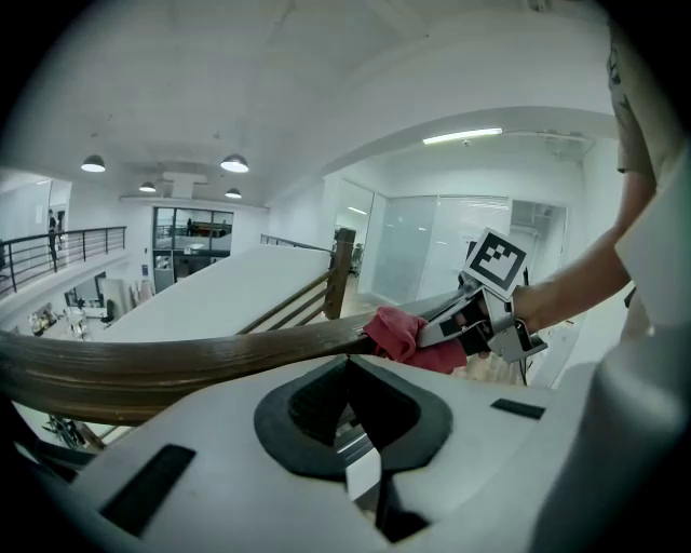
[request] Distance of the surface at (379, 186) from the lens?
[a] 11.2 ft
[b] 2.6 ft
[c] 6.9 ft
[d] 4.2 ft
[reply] [a] 11.2 ft
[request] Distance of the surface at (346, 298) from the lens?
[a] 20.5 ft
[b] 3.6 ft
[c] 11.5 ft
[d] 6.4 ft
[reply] [c] 11.5 ft
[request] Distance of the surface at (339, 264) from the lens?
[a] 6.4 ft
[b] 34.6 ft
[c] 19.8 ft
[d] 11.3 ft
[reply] [a] 6.4 ft
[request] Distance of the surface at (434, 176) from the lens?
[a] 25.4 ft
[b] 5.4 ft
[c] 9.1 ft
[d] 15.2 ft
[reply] [c] 9.1 ft
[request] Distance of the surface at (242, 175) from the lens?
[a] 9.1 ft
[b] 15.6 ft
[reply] [b] 15.6 ft
